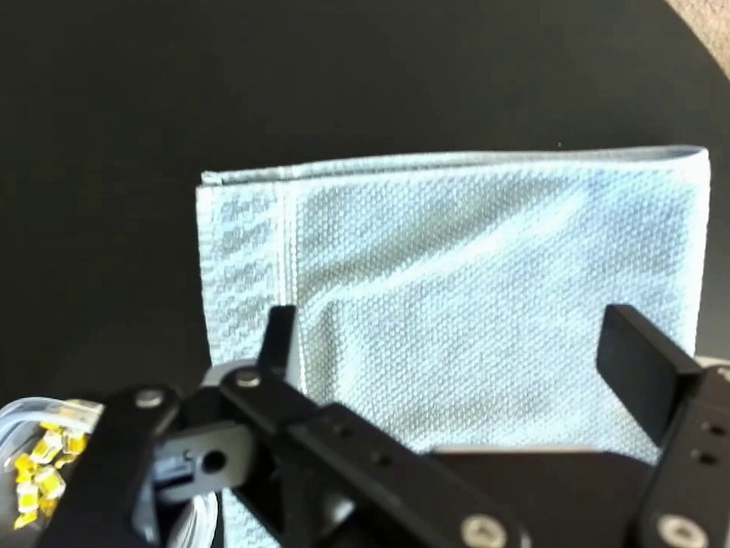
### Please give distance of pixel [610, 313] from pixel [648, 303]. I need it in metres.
0.229 m

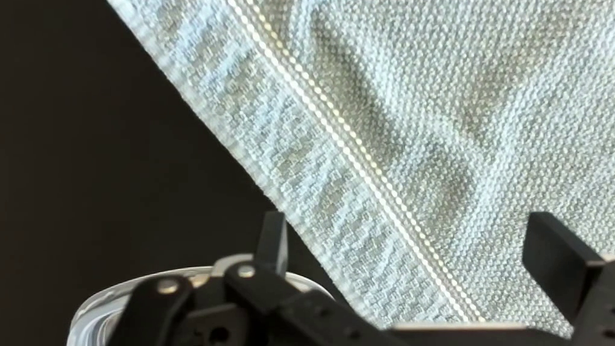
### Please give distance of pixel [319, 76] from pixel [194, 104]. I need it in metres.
0.073 m

